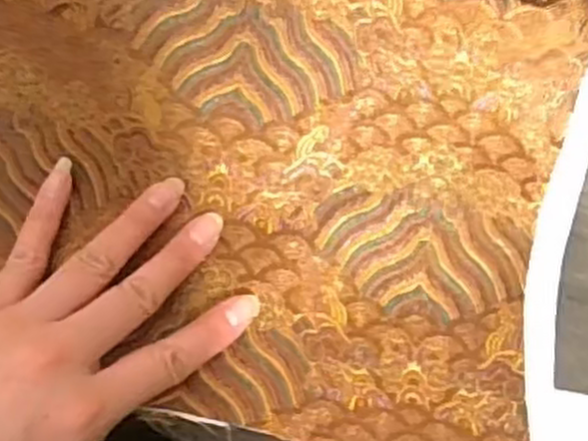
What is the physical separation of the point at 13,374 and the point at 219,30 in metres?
0.170

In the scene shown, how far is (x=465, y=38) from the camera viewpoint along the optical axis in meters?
0.351

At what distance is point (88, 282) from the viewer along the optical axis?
0.289 m

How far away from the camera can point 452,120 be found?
0.351 metres

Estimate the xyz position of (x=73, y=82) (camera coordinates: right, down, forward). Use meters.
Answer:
(-0.094, -0.058, 0.316)

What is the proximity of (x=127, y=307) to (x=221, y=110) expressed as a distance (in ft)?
0.321

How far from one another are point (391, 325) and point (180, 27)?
0.514 ft

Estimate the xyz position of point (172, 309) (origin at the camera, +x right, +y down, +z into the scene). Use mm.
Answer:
(-52, 38, 320)

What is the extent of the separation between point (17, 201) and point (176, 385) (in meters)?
0.101

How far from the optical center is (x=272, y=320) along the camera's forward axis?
327 mm

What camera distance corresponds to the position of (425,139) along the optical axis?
1.148 ft

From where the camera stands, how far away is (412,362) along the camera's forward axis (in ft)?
1.087

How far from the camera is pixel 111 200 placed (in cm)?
32.0

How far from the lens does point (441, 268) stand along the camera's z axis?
347mm

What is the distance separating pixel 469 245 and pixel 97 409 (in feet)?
0.586

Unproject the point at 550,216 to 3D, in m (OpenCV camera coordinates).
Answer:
(0.109, -0.002, 0.356)

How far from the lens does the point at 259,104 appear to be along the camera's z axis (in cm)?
33.8
